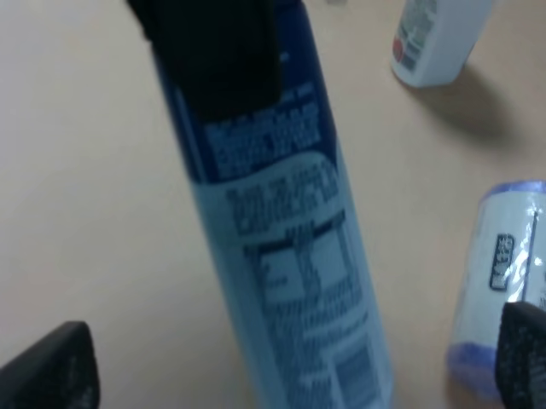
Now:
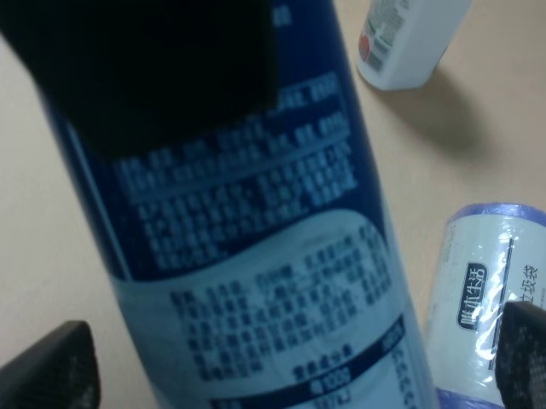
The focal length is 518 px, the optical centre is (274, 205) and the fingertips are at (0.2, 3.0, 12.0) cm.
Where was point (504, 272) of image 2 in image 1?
[530, 241]
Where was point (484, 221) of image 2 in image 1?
[510, 198]
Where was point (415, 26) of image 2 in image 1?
[444, 28]
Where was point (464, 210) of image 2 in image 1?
[492, 190]
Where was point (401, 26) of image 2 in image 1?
[431, 29]
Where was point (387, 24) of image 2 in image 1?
[418, 27]
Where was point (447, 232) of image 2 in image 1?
[479, 210]
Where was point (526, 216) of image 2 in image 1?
out of view
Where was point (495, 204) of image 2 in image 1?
[520, 182]
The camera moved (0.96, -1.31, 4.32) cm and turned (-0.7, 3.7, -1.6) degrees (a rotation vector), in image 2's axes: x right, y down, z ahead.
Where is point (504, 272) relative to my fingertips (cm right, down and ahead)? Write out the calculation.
Same point in image 1: (530, 241)
Lens distortion: small
With the camera's turn undone = (530, 241) rotated by (0.7, -3.7, 1.6) degrees = (488, 240)
Parallax in y = 240 − 272 = -32 px
Pixels from centre = 240 − 205 = 35 px
Depth = (focal length × move down − pixels from centre × move ahead) / parallax = (518 × (-1.31) − 35 × 4.32) / (-32) = (-678.58 − 151.2) / (-32) = -829.78 / (-32) = 25.9 cm
Right of the camera ≈ 11.3 cm
Down from the camera ≈ 3.3 cm
Offset = (right, down, depth) − fingertips = (11.3, 3.3, 25.9) − (0.2, 3.0, 12.0) = (11.1, 0.3, 13.9) cm
Between the fingers? no
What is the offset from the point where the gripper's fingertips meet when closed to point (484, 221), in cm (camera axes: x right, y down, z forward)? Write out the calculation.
Same point in image 1: (510, 198)
Lens distortion: small
With the camera's turn undone = (510, 198) rotated by (0.7, -3.7, 1.6) degrees = (471, 198)
Parallax in y = 198 − 221 = -23 px
Pixels from centre = 198 − 205 = -7 px
Depth = (focal length × move down − pixels from centre × move ahead) / parallax = (518 × (-1.31) − (-7) × 4.32) / (-23) = (-678.58 − (-30.24)) / (-23) = -648.34 / (-23) = 28.2 cm
Right of the camera = (x − centre x) × depth / focal length = (484 − 274) × 28.2 / 518 = 11.4 cm
Down from the camera = (y − centre y) × depth / focal length = (221 − 205) × 28.2 / 518 = 0.9 cm
Offset = (right, down, depth) − fingertips = (11.4, 0.9, 28.2) − (0.2, 3.0, 12.0) = (11.2, -2.1, 16.2) cm
Between the fingers? no
